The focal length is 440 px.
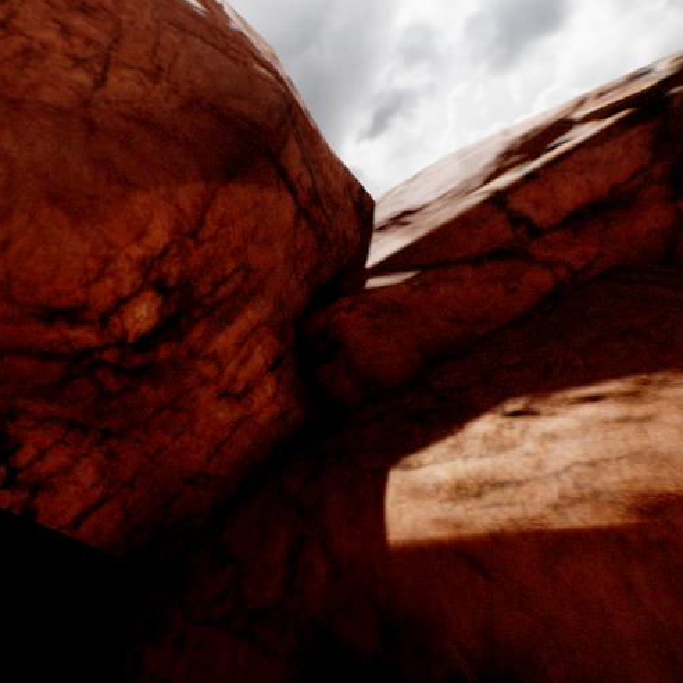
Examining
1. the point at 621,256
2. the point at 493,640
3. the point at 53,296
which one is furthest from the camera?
the point at 621,256

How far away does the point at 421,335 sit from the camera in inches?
292

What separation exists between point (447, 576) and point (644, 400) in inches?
117

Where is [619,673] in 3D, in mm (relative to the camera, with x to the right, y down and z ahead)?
(2220, 2668, 3938)

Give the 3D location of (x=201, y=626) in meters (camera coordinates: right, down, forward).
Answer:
(-1.75, 3.52, 5.57)

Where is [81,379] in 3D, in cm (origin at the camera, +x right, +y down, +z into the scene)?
(-338, 49, 551)

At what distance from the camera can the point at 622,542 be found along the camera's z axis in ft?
14.4

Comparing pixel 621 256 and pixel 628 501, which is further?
pixel 621 256

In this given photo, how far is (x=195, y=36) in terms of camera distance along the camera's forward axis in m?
6.52

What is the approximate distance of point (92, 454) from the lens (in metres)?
5.87

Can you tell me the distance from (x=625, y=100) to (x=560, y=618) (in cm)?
858

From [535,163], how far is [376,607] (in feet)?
24.8

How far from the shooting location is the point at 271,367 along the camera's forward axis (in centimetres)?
700

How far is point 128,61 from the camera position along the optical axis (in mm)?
5695

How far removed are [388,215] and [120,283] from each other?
6636 millimetres

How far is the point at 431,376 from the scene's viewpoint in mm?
7017

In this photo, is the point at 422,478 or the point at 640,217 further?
the point at 640,217

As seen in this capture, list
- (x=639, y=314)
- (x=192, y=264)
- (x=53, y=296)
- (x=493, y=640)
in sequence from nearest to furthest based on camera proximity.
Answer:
(x=493, y=640)
(x=53, y=296)
(x=192, y=264)
(x=639, y=314)

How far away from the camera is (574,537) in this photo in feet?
14.7

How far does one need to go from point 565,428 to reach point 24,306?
633 cm

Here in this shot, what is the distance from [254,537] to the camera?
608cm

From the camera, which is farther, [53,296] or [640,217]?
[640,217]

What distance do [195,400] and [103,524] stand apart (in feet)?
6.87
